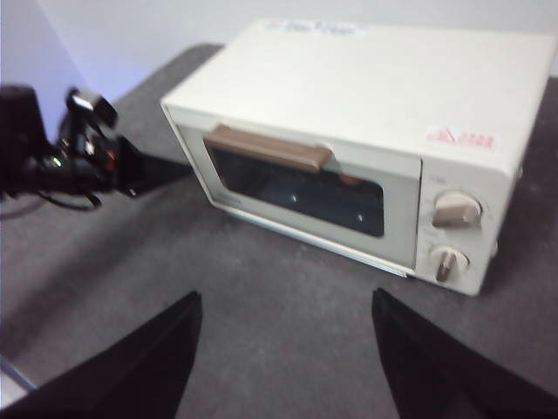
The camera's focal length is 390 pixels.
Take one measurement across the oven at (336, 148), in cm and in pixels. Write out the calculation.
Actual size ≈ 26.7 cm
Endpoints: (308, 242), (373, 26)
Size in the image = sqrt((373 - 308)^2 + (242 - 26)^2) = 226 px
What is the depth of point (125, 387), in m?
0.076
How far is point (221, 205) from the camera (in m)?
0.556
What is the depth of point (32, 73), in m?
1.067
